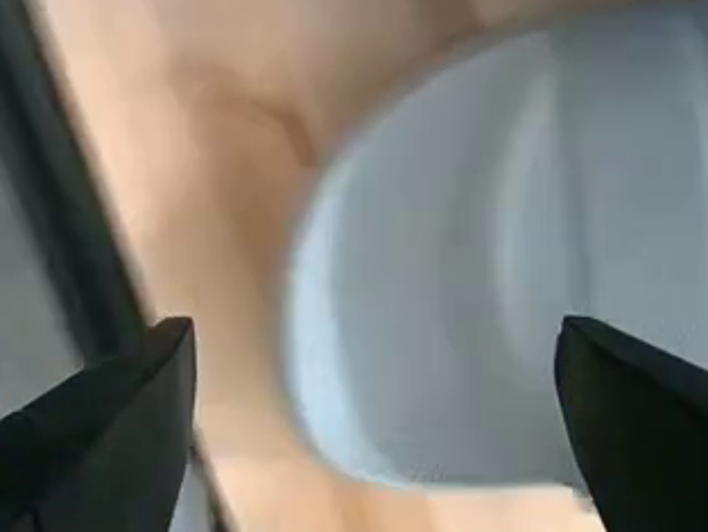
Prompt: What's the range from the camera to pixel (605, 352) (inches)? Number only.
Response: 3.7

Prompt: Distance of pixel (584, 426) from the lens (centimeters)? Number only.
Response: 9.9

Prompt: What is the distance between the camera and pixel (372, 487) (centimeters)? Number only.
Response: 19.4

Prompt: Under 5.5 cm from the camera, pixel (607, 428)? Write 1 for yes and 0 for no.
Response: 0

